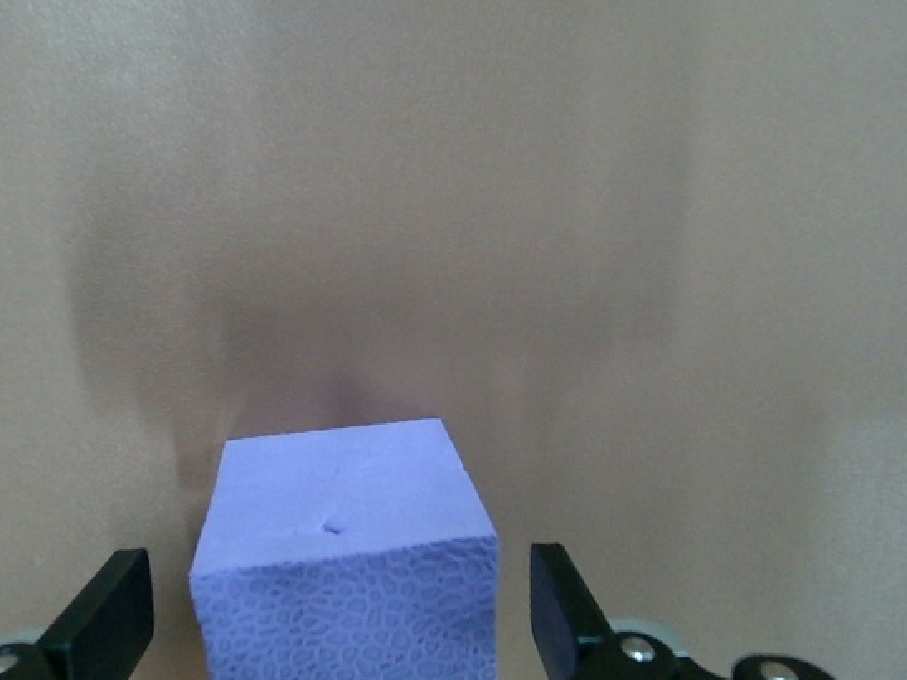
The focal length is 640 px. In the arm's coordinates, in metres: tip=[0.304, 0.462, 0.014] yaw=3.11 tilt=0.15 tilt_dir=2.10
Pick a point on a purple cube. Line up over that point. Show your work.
Purple cube: pixel (344, 576)
Spot straight below the gripper: (341, 556)
Offset right in the picture ~ 0.000 m
Offset up in the picture ~ 0.024 m (measured parallel to the ground, though from here the point appears below the landing spot)
Picture right, in the arm's axes = (cos(yaw), sin(yaw)) = (cos(3.11), sin(3.11)) = (-1.000, 0.032)
Picture up, in the arm's axes = (-sin(yaw), cos(yaw)) = (-0.032, -1.000)
Move = offset right * picture right + offset up * picture up = 0.000 * (-1.000, 0.032) + 0.024 * (-0.032, -1.000) = (-0.001, -0.024) m
Goal = tip + move = (0.304, 0.462) + (-0.001, -0.024) = (0.303, 0.438) m
Distance to move = sqrt((-0.001)**2 + (-0.024)**2) = 0.024 m
Already lined up (within 0.02 m)? 0.024 >= 0.02, so no
